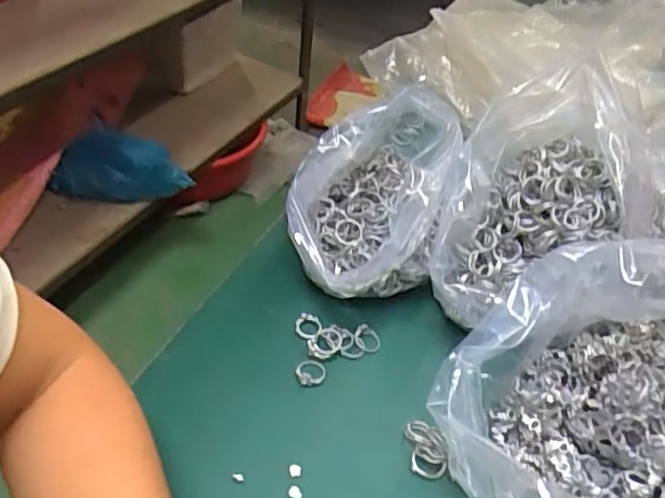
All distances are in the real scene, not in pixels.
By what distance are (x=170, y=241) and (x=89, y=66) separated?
451mm

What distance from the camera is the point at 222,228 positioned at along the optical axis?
4.789 ft

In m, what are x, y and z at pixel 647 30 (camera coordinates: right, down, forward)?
(0.451, -0.313, 0.891)

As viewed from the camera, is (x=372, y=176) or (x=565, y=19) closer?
(x=372, y=176)

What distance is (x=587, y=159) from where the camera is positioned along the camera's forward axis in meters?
0.489

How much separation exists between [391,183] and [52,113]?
984 mm

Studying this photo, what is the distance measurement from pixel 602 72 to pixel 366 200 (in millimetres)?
221

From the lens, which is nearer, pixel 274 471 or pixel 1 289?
pixel 1 289

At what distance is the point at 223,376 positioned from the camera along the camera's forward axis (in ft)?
1.425

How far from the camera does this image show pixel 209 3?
43.63 inches

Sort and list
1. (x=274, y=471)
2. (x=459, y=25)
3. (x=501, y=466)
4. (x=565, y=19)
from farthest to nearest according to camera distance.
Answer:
(x=565, y=19) → (x=459, y=25) → (x=274, y=471) → (x=501, y=466)

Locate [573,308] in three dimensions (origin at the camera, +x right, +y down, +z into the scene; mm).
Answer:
(151, 37, 391)

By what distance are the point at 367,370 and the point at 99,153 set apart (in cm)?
99.4

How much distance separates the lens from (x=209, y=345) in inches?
17.84

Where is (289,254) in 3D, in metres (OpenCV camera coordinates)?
(-0.036, 0.005, 0.515)

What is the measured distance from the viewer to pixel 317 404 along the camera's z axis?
431 mm

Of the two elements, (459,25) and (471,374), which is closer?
(471,374)

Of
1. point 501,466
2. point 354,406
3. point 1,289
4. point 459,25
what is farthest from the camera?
point 459,25

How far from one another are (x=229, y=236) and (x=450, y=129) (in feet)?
3.440

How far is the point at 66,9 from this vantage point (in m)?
1.103

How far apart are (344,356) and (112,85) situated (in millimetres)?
1255

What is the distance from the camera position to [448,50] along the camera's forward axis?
71.7 centimetres

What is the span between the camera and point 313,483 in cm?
38.8
